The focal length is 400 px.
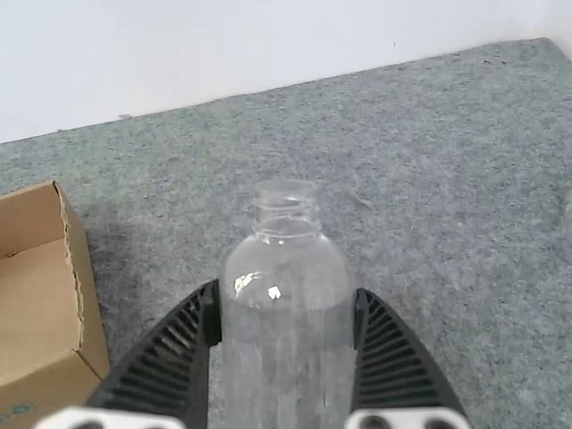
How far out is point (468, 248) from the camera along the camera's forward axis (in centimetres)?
30.8

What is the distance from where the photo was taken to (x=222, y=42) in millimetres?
447

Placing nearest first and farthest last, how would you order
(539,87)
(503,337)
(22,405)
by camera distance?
(22,405), (503,337), (539,87)

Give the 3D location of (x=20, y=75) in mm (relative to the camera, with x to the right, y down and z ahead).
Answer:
(-278, -142, 408)

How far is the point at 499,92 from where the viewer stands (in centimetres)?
46.4

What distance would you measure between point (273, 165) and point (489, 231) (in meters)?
0.198

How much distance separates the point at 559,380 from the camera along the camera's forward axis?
0.236 meters

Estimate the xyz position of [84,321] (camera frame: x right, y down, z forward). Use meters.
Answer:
(-0.120, 0.061, 0.232)

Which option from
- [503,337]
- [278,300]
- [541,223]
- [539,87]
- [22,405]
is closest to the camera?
[278,300]

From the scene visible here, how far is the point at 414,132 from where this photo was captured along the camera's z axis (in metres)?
0.418

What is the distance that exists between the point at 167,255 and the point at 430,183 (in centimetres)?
23.4

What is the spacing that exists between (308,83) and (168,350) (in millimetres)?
451

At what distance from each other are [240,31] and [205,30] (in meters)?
0.039

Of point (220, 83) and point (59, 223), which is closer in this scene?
point (59, 223)

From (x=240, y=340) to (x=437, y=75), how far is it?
0.472 metres

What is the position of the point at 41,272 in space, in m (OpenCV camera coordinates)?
(-0.193, 0.043, 0.309)

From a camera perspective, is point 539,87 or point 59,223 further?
point 539,87

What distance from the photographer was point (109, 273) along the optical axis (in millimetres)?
308

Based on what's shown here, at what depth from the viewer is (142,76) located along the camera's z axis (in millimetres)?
445

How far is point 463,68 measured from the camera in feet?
1.664

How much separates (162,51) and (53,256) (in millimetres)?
243

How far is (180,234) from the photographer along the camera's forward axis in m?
0.332
